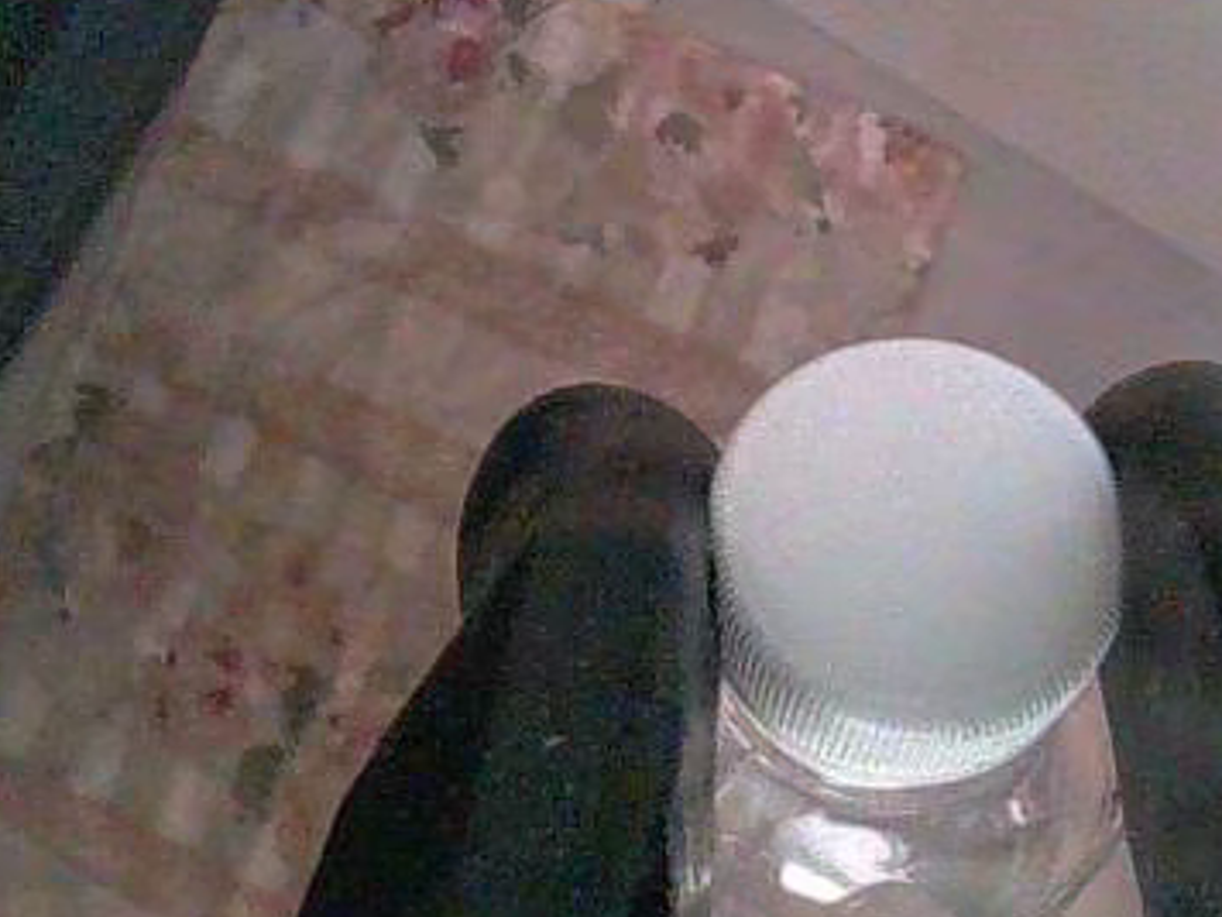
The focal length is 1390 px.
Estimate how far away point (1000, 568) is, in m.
0.090
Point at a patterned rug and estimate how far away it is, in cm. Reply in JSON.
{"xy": [444, 190], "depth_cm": 71.6}
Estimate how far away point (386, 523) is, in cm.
71.8
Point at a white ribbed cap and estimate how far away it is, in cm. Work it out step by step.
Pixel: (911, 506)
Opposite edges: (899, 340), (936, 782)
Span in the image = √((936 - 899)² + (782 - 340)²) = 444 px
Physical span ≈ 3.0 cm
Distance = focal length · physical span / span in the image = 1390 · 3.0 / 444 = 9.4 cm
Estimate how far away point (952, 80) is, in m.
0.640
